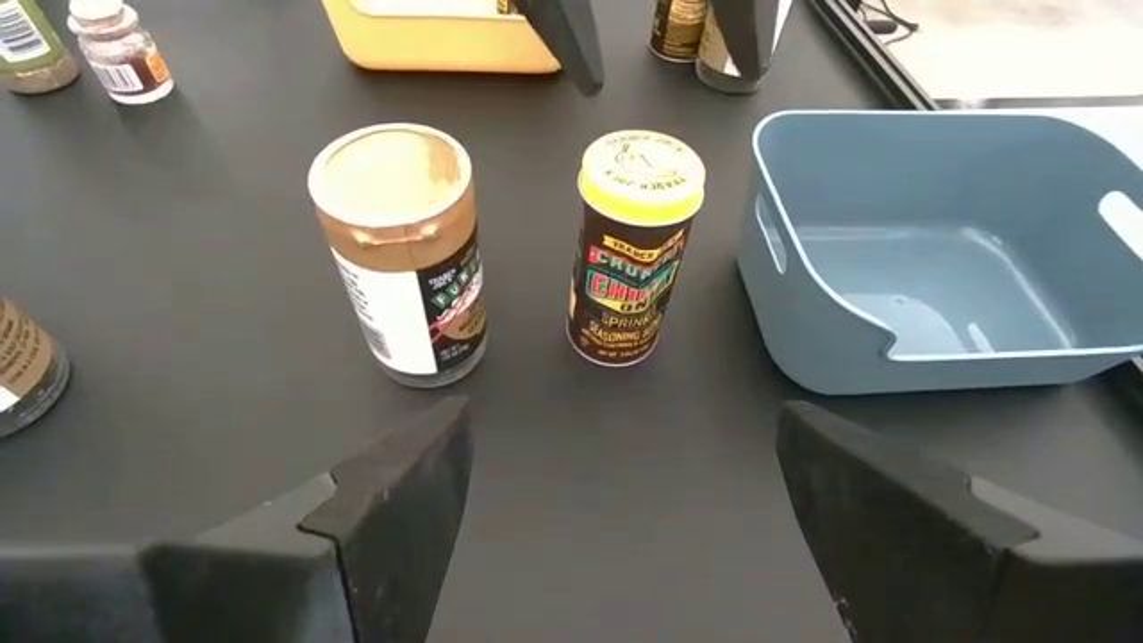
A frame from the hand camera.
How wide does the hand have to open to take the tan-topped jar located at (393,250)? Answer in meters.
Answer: I'd say 0.05 m.
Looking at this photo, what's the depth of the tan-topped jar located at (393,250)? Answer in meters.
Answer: 0.20 m.
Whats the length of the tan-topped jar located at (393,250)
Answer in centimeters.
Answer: Around 12 cm, longest side.
